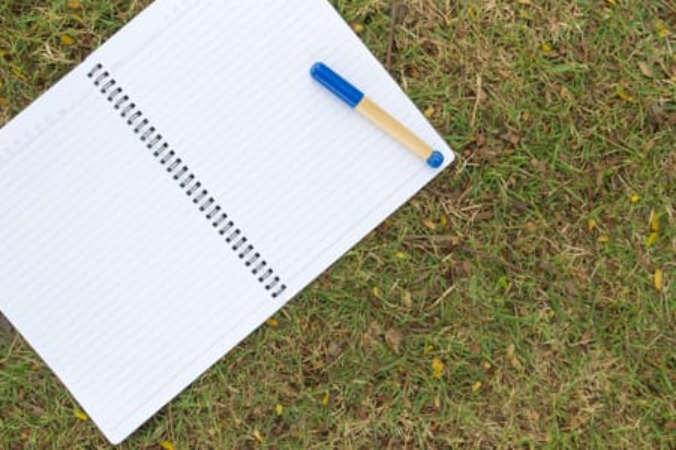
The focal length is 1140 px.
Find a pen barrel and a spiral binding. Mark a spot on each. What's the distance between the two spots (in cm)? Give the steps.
Pen barrel: at (393, 128), depth: about 77.1 cm
Spiral binding: at (186, 180), depth: about 77.8 cm
Offset across the image: about 14.5 cm
Depth offset = 77.8 - 77.1 = 0.7 cm
Straight-line distance = sqrt(offset across the image^2 + depth offset^2) = sqrt(14.5^2 + 0.7^2) = 14.5 cm
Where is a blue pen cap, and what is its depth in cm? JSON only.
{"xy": [336, 84], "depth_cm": 76.7}
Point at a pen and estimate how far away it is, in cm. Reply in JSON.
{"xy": [375, 113], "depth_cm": 76.9}
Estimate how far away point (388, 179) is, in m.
0.783
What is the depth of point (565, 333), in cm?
80.1
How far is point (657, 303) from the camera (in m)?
0.804
